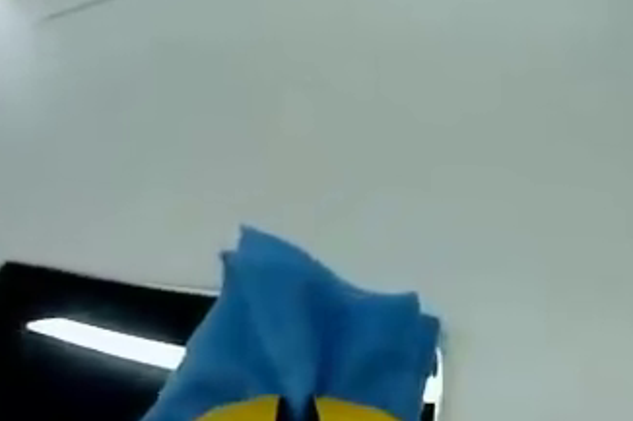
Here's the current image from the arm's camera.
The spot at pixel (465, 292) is 0 centimeters above the tabletop.
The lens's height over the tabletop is 15 centimeters.
